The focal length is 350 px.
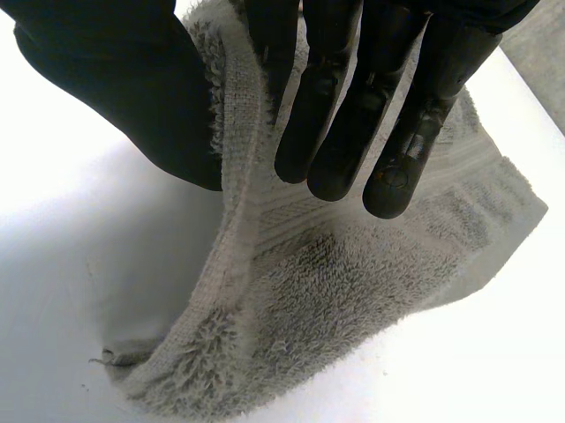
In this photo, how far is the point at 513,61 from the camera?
1.963 feet

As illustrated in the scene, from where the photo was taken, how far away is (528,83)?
0.588 metres

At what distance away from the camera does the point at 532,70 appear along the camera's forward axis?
0.582m
